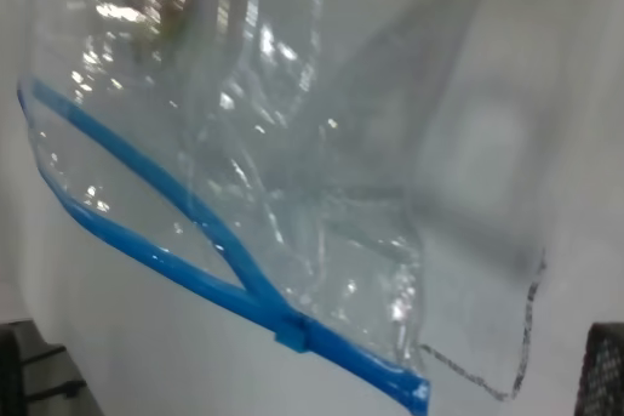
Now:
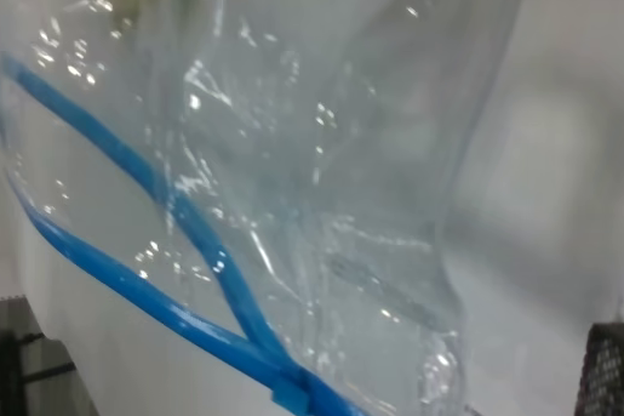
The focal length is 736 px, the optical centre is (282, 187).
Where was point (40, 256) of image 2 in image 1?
[43, 267]
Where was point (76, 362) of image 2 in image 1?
[79, 362]
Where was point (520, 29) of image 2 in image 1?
[471, 54]
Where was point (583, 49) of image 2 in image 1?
[515, 67]
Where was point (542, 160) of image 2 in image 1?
[486, 151]
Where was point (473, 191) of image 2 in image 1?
[436, 177]
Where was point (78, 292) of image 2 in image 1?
[82, 297]
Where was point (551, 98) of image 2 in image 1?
[493, 104]
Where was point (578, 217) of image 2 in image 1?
[512, 192]
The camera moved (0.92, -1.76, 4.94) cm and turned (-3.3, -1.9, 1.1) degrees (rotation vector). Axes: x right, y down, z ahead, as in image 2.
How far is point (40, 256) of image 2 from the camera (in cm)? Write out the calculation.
Same point in image 1: (43, 267)
Lens distortion: small
Corrected for the turn = (43, 267) rotated by (3.3, 1.9, -1.1) degrees = (72, 228)
Shift in x = 72 − 40 = 32 px
Pixels from centre = 72 − 282 = -210 px
Depth = (focal length × move right − pixels from centre × move ahead) ÷ shift = (736 × 0.92 − (-210) × 4.94) ÷ 32 = (677.12 − (-1037.4)) ÷ 32 = 1714.52 ÷ 32 = 53.6 cm
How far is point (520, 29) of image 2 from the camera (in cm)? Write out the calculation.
Same point in image 1: (471, 54)
Lens distortion: small
Corrected for the turn = (471, 54) rotated by (3.3, 1.9, -1.1) degrees = (497, 4)
Shift in y = 4 − 29 = -25 px
Pixels from centre = 4 − 187 = -183 px
Depth = (focal length × move down − pixels from centre × move ahead) ÷ shift = (736 × (-1.76) − (-183) × 4.94) ÷ (-25) = (-1295.36 − (-904.02)) ÷ (-25) = -391.34 ÷ (-25) = 15.7 cm
